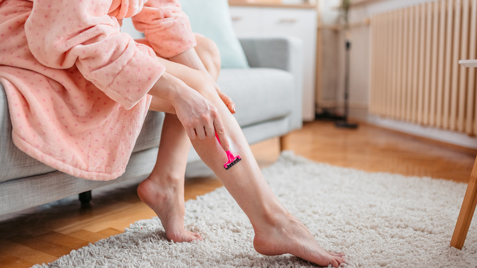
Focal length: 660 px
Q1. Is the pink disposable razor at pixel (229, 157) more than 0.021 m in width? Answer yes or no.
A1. Yes

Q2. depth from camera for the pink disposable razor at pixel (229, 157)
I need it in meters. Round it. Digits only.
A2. 1.6

